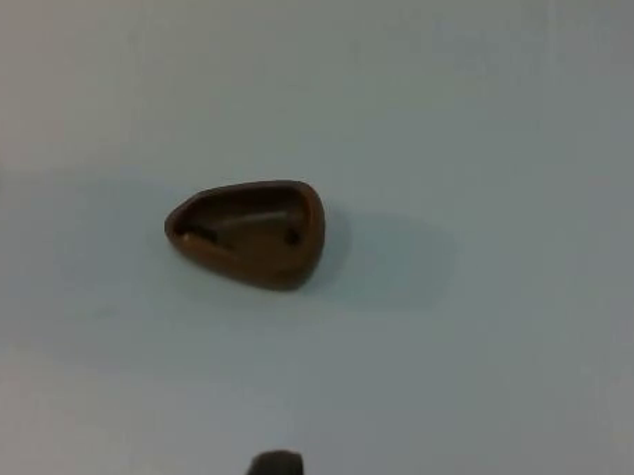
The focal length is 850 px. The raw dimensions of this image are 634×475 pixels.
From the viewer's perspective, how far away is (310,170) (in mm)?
567

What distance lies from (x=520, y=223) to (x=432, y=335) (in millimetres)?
108

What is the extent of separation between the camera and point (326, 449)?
0.422m

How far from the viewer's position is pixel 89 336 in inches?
18.60

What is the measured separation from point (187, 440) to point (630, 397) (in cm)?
23.1

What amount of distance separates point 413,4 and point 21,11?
313 millimetres

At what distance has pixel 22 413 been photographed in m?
0.438

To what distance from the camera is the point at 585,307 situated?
1.590 ft

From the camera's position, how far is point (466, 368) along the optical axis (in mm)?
455

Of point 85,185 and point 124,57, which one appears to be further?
point 124,57

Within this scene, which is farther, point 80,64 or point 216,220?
point 80,64

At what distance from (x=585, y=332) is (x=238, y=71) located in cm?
32.2

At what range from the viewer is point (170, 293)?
0.494 meters

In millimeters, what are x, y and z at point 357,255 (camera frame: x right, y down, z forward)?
(25, 11, 514)

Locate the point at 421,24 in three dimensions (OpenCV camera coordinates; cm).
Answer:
(8.4, -17.0, 68.7)

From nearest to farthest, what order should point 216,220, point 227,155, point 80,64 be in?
point 216,220
point 227,155
point 80,64

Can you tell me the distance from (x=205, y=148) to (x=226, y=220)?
90 mm

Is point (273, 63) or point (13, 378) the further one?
point (273, 63)

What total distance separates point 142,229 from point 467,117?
9.49 inches

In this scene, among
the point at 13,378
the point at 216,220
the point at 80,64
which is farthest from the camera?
the point at 80,64

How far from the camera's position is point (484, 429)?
1.407ft

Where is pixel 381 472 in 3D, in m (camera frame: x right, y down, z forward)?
(0.031, 0.116, 0.413)

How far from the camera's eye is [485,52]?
660mm
